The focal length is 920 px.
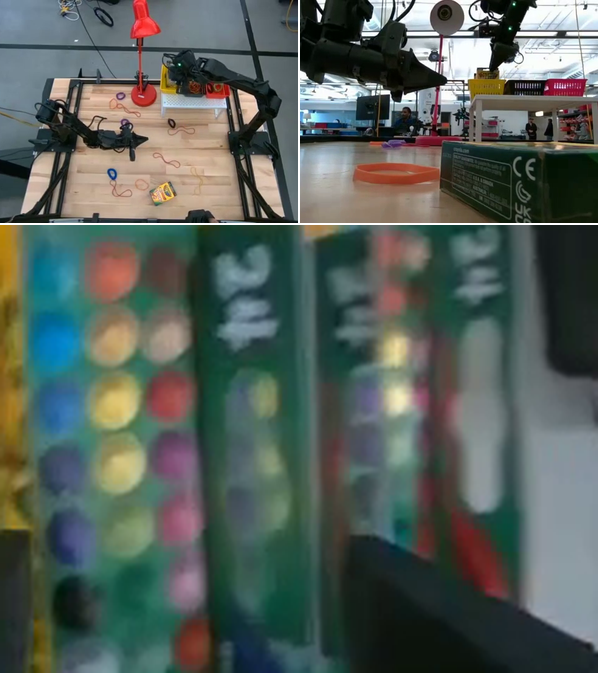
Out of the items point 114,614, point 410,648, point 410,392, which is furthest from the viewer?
point 410,392

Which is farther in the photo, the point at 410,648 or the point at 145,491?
the point at 145,491

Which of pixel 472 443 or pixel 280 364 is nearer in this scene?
pixel 280 364

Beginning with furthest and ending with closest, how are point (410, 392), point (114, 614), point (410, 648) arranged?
point (410, 392)
point (114, 614)
point (410, 648)

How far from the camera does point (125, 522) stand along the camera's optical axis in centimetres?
11.3

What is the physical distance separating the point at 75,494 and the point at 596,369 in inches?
88.02

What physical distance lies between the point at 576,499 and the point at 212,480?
7.674 ft

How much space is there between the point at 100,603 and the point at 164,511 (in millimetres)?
15

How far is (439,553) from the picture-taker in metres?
0.15

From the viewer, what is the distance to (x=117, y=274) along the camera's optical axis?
0.365ft

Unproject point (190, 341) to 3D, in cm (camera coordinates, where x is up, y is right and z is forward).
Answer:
(1.4, -1.5, 12.0)

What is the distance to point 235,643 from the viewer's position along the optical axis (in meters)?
0.12

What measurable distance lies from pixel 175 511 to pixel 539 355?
88.66 inches

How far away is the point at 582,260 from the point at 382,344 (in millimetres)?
2152

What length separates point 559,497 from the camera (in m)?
2.31

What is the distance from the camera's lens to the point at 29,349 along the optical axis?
0.341 feet

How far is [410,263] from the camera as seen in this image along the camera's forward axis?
150 mm

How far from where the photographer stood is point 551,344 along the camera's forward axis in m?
2.26

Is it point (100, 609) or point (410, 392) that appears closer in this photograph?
point (100, 609)

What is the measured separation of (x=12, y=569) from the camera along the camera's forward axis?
0.09 meters

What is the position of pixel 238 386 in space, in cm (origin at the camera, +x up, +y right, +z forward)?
(0.8, -0.8, 11.9)

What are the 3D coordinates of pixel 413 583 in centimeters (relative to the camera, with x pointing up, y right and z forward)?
(-1.3, 1.1, 9.5)

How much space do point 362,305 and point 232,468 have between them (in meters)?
0.04
